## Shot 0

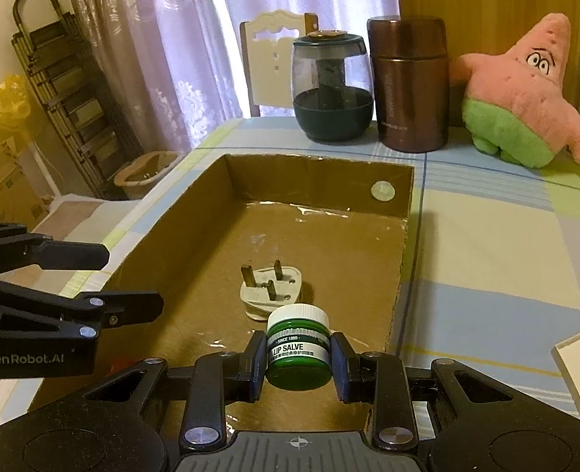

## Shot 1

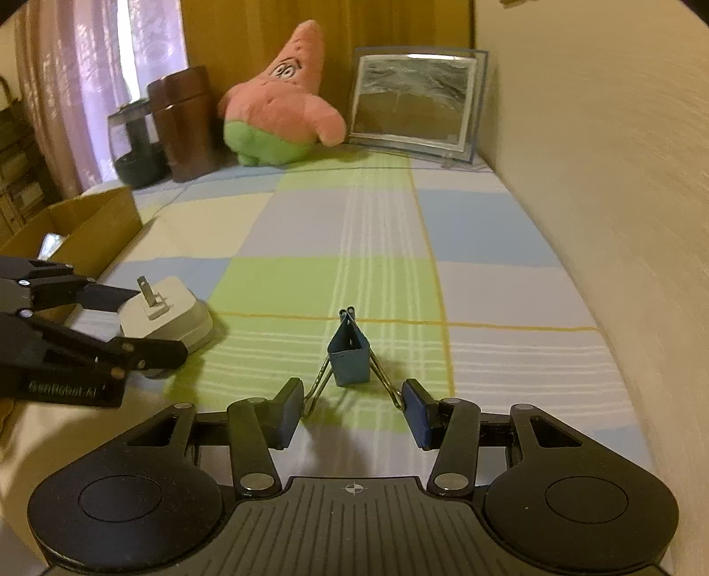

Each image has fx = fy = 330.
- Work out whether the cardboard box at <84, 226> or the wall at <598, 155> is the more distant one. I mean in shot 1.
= cardboard box
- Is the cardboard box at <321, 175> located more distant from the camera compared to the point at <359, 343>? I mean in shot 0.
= Yes.
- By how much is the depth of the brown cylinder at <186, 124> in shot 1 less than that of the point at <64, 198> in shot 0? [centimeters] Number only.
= 82.0
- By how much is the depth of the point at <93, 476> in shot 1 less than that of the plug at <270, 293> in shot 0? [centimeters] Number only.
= 20.2
